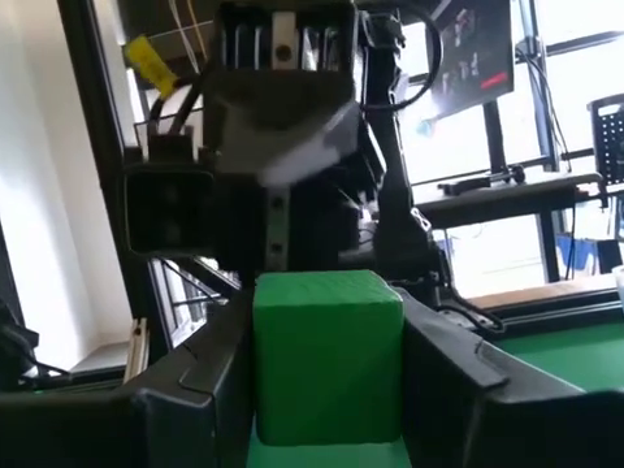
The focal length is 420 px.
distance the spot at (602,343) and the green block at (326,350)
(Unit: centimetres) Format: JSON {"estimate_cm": 52}
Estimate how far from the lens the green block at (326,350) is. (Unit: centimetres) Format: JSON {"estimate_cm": 9}
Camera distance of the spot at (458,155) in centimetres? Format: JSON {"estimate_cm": 296}
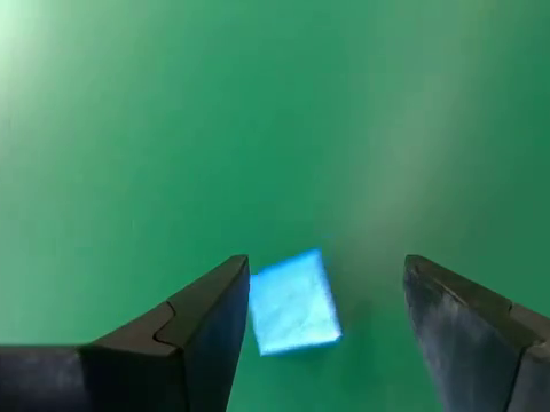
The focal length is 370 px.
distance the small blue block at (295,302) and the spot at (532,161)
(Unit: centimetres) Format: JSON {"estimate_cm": 11}
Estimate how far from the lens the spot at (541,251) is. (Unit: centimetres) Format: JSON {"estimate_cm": 14}
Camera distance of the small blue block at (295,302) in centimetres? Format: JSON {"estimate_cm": 13}
